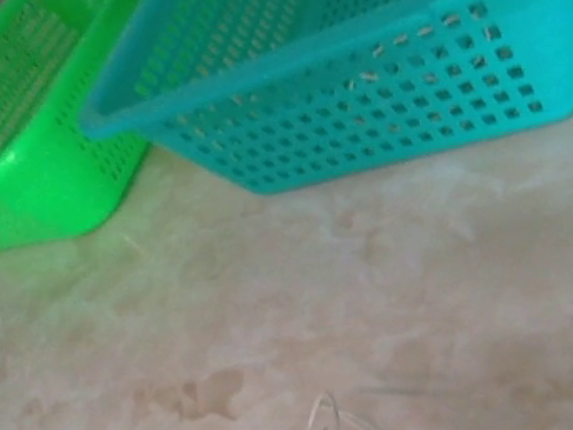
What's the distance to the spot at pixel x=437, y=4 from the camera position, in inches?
around 8.7 inches
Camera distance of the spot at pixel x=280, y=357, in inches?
around 12.1 inches
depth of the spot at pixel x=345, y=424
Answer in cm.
around 26.5 centimeters
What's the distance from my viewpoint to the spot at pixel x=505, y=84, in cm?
around 27.1 centimeters
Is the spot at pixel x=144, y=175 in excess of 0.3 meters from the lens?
yes
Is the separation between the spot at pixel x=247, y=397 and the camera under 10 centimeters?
no
